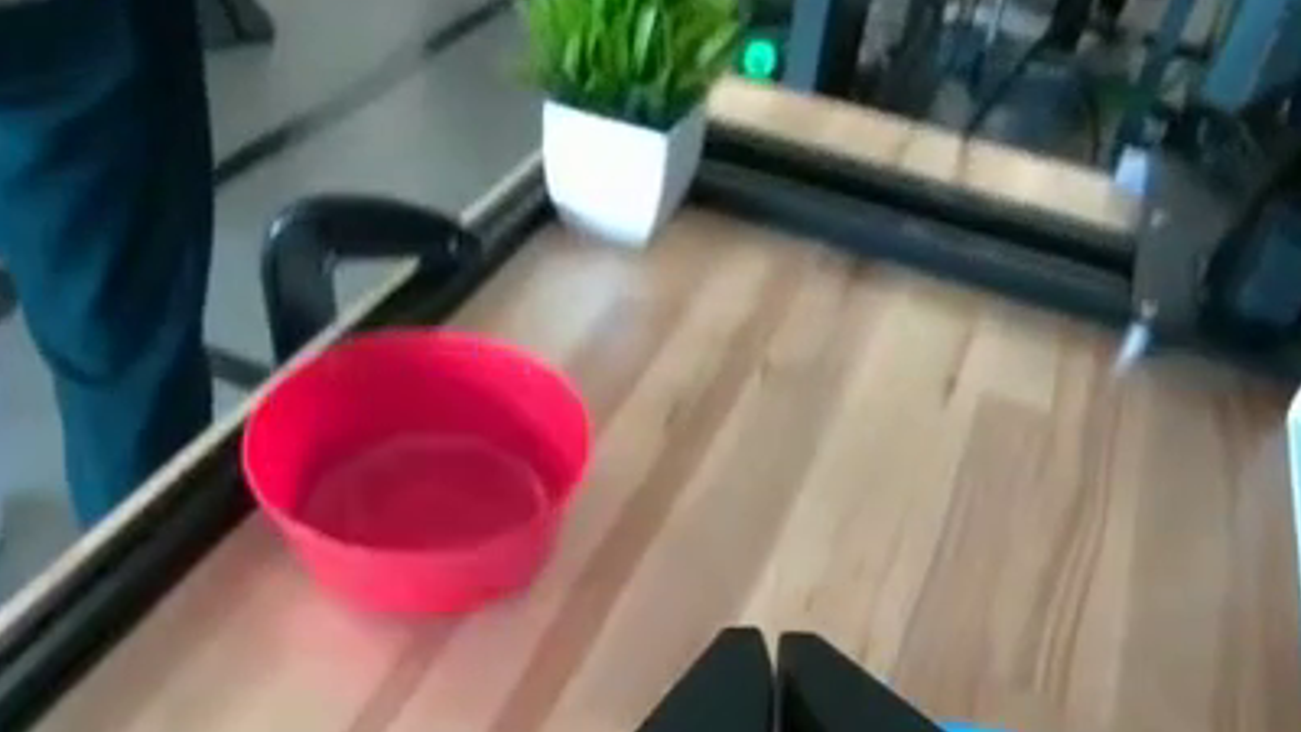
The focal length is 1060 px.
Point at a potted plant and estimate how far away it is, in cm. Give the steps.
Position in the image: (632, 17)
Endpoints: (531, 78), (717, 78)
Apparent span = 717 - 531 = 186 px
Physical span ≈ 9.1 cm
Distance from the camera = focal length * physical span / apparent span = 1060 * 9.1 / 186 = 51.9 cm
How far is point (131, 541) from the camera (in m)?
0.359
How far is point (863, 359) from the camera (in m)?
0.517
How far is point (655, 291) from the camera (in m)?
0.538
